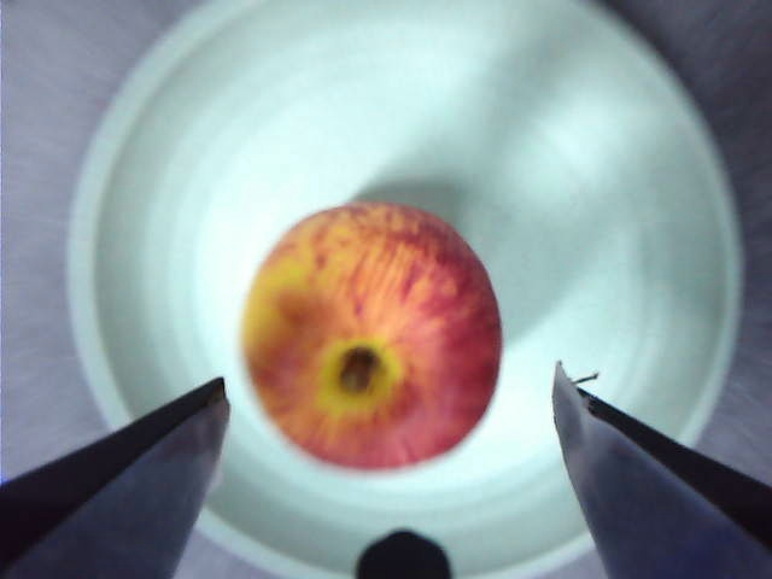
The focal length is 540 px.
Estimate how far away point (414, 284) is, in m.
0.12
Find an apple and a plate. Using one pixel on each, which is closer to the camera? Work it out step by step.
Apple: pixel (370, 328), depth ≈ 12.0 cm
Plate: pixel (524, 120), depth ≈ 16.9 cm
Compare the depths: 12.0 < 16.9
Closer: apple
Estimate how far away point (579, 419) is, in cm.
11.7
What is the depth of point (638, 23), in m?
0.17
